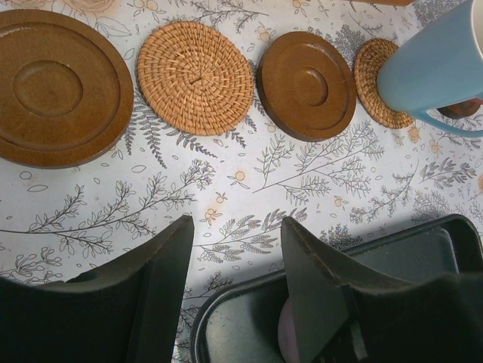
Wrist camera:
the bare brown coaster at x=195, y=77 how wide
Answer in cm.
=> Around 9.7 centimeters across.
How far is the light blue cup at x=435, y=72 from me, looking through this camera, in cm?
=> Roughly 25.7 centimeters from the viewpoint.
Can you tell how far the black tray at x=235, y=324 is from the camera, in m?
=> 0.235 meters from the camera.
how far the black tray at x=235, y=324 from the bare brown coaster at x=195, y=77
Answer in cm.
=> About 20.4 centimeters.
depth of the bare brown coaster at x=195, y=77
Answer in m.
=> Looks like 0.242 meters.
